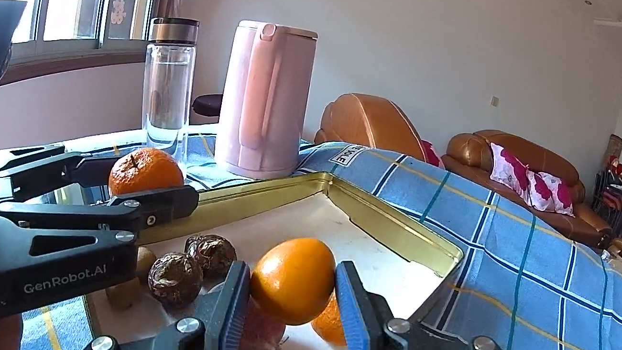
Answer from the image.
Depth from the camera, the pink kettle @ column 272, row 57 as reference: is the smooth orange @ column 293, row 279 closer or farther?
Closer
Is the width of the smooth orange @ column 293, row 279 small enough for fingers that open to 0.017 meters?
No
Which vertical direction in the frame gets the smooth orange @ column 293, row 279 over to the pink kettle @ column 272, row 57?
Up
